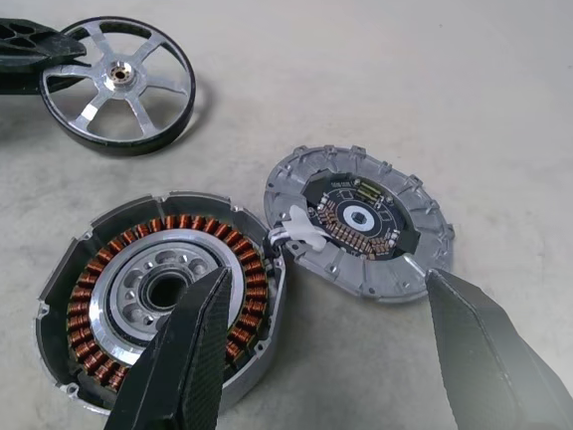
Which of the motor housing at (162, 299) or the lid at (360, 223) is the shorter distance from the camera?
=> The motor housing sits closer.
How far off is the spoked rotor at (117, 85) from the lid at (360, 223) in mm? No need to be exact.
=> The distance is about 152mm.
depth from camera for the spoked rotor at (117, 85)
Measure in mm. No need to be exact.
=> I'd estimate 216mm.
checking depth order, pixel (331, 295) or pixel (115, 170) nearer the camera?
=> Pixel (331, 295), it seems.
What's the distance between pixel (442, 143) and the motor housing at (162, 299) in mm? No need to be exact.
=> The distance is about 177mm.
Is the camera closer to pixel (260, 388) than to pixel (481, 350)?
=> Nope.
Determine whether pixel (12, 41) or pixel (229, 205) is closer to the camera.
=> It looks like pixel (229, 205) is nearer.
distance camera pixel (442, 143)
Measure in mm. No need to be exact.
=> Somewhere near 231mm.
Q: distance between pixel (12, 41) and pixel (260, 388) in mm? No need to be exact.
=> roughly 207mm
